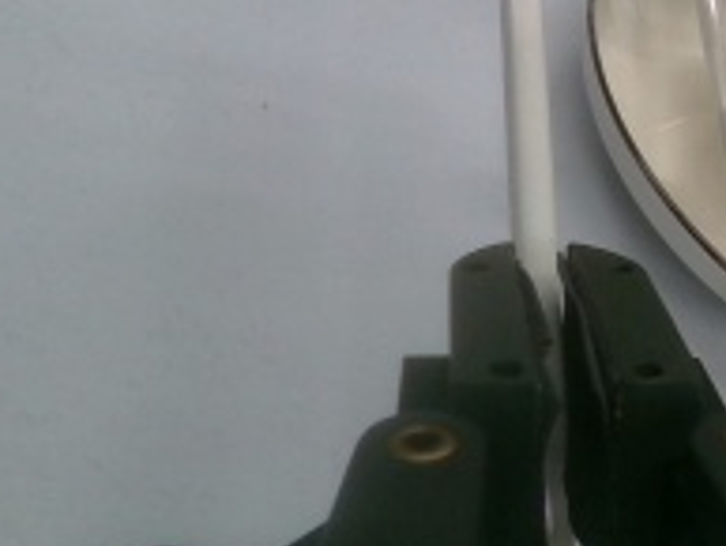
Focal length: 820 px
Is point <287, 88> farther from the camera than point <31, 261>, or is it the other way around?
A: point <31, 261> B: point <287, 88>
=> B
Report the depth difference of point <626, 227> with respect to point <701, 491>.
A: 7 in B: 4 in C: 3 in
=> A
In three-dimensional space, how far apart are point <374, 280> and point <701, 491>?
A: 6 in B: 9 in C: 3 in
=> A
Distance of point <374, 280> from the lens?
A: 1 in B: 8 in C: 4 in D: 2 in
=> B
Distance between point <626, 227> and point <31, 261> please
A: 13 in B: 6 in
=> B
How far into the scene is point <660, 529>, counting from the camera?
A: 1 in B: 2 in C: 3 in
=> C
